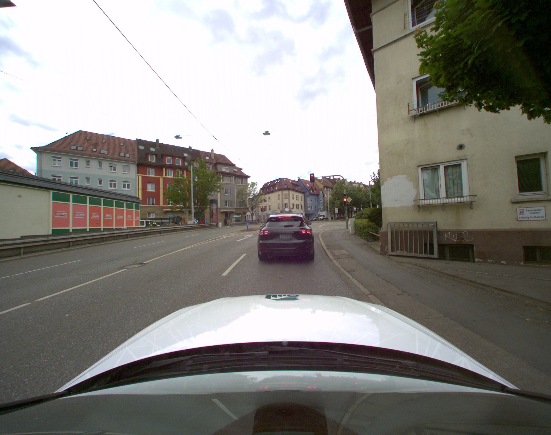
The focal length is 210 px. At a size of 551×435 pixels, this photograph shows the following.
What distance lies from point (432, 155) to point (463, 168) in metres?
0.91

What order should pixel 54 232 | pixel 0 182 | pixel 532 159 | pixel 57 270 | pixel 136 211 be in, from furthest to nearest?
pixel 136 211 → pixel 54 232 → pixel 0 182 → pixel 57 270 → pixel 532 159

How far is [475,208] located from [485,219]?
392 millimetres

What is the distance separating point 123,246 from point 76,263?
15.9 feet

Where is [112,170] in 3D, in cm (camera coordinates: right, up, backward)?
(-3394, 919, -4189)

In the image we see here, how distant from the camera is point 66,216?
12.9 m

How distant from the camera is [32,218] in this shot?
36.7 ft

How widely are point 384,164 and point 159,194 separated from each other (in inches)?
1963

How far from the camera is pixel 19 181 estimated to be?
10441 mm

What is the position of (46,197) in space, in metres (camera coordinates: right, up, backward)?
(-13.42, 1.08, -11.86)

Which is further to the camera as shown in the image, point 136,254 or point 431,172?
point 136,254

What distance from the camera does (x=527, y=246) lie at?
5415 mm

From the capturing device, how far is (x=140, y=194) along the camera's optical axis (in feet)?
145

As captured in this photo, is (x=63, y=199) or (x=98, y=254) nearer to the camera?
(x=98, y=254)

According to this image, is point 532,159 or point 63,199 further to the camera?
point 63,199

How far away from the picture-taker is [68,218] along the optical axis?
13.1 metres

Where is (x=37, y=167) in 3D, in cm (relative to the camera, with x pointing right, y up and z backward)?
(-4168, 840, -3556)

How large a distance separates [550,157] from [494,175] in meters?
1.05

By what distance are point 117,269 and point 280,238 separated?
16.9 feet

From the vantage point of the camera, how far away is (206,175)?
32.6 m

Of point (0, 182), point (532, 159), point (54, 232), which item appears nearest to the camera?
point (532, 159)

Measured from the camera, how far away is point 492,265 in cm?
551

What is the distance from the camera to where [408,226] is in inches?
271
